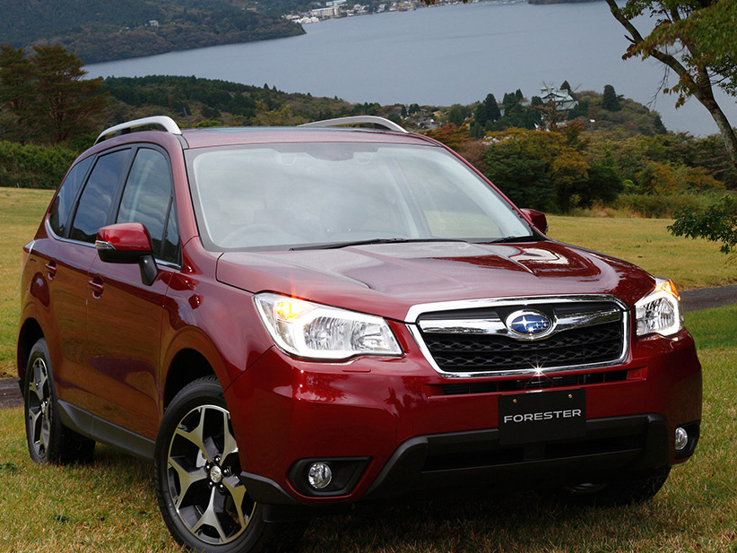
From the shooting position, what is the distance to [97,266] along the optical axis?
523 cm

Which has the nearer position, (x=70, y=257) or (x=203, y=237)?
(x=203, y=237)

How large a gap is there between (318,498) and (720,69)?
15678 millimetres

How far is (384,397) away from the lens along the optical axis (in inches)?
137

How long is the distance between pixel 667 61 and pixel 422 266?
15.7 m

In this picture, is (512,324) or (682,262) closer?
(512,324)

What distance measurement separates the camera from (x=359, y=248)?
4.43 meters

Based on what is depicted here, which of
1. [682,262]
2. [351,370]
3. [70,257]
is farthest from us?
[682,262]

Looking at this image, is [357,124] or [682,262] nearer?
[357,124]

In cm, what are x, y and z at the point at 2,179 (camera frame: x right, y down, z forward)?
(-2699, -714, 7176)

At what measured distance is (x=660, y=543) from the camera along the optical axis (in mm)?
4128

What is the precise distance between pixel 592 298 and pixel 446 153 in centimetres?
209

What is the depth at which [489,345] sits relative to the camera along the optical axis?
3.61 meters

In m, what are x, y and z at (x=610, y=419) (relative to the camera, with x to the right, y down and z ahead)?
(0.93, 0.55, 3.75)

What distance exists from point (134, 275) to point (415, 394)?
1885mm

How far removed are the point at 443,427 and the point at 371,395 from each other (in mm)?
288

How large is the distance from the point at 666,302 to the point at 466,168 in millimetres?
1767

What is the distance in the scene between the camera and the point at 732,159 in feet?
57.7

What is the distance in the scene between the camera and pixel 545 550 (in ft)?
13.6

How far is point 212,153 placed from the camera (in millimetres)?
4938

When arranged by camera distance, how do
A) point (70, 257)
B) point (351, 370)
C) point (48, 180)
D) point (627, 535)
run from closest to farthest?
point (351, 370)
point (627, 535)
point (70, 257)
point (48, 180)

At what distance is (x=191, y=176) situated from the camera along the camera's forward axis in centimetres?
474

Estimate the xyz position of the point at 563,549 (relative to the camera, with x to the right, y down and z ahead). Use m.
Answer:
(0.83, 1.16, 4.12)
